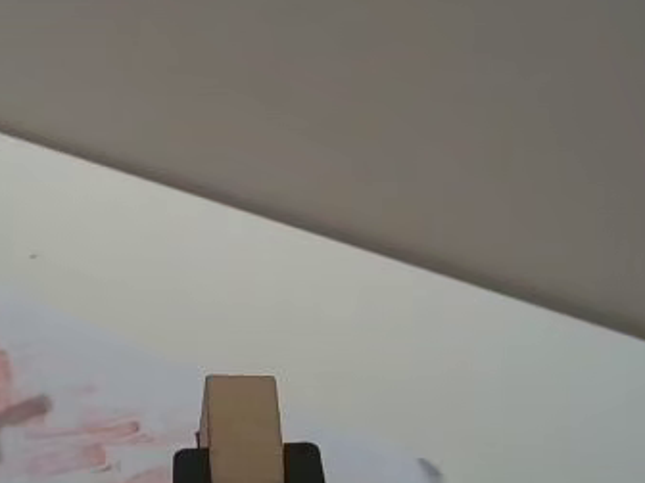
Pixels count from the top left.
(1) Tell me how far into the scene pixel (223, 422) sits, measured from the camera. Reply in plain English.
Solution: About 16.7 cm from the camera.
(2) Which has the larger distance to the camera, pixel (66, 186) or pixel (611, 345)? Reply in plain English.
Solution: Pixel (66, 186) is further away.
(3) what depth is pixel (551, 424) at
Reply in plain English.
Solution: I'd estimate 34.4 cm.
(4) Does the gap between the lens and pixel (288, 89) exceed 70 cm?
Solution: No
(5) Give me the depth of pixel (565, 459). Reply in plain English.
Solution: Its depth is about 33.0 cm.
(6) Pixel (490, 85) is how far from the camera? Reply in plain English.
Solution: Estimated at 36.9 cm.
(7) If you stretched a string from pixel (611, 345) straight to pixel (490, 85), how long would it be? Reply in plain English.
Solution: Roughly 13.9 cm.
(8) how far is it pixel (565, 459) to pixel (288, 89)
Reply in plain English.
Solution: 23.0 cm or so.
